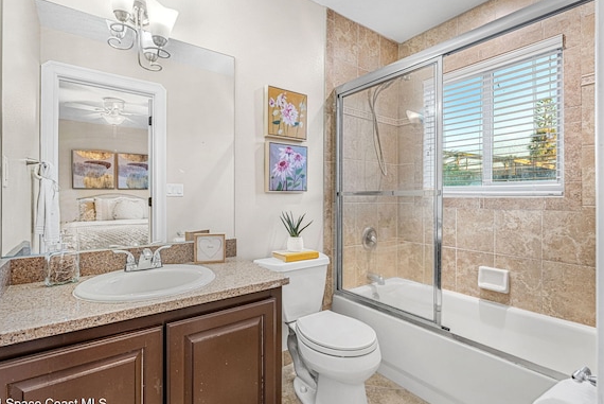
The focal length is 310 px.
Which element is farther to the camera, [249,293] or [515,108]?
[515,108]

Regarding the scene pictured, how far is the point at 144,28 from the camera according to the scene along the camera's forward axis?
5.22 feet

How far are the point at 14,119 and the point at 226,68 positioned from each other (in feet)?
3.39

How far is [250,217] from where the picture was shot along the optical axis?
1.99 meters

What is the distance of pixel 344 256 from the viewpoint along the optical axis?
238 cm

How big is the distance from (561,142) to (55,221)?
2.72m

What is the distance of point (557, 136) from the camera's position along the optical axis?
188 cm

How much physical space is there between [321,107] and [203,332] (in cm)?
174

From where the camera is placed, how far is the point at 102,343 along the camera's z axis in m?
0.98

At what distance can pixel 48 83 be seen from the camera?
136cm

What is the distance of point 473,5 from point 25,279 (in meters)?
3.07

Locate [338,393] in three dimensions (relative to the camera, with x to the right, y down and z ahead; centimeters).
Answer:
(18, 96, 159)

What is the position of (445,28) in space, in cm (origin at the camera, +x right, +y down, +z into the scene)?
(112, -136, 243)

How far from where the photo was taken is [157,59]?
163cm

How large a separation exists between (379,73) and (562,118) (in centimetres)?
111

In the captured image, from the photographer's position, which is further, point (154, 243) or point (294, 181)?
point (294, 181)

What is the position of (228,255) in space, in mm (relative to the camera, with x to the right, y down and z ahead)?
(-439, 315, 1874)

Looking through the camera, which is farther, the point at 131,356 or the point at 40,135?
the point at 40,135

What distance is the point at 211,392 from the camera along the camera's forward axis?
1.18 meters

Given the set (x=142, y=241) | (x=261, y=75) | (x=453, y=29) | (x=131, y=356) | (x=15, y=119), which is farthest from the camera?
(x=453, y=29)

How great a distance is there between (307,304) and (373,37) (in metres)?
2.19

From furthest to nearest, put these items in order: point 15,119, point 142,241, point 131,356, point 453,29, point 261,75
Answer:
point 453,29 → point 261,75 → point 142,241 → point 15,119 → point 131,356

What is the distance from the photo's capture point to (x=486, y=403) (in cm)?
150
